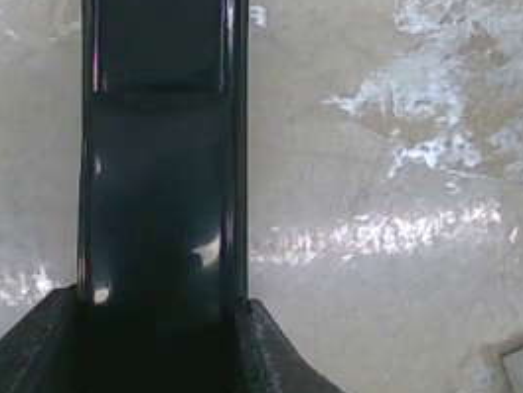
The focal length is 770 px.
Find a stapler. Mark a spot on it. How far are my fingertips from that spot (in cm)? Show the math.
Where the fingertips would meet: pixel (157, 313), depth: about 14.8 cm
Stapler: pixel (162, 62), depth: about 13.9 cm
Forward = object depth - fingertip depth = 13.9 - 14.8 = -0.9 cm
Right of the fingertips: about 0.1 cm
Down from the fingertips: about -4.7 cm
Total distance = sqrt(forward^2 + right^2 + down^2) = sqrt((-0.9)^2 + 0.1^2 + (-4.7)^2) = 4.8 cm
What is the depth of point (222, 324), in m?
0.139
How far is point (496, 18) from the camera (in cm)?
19.3
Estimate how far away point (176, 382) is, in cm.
13.9
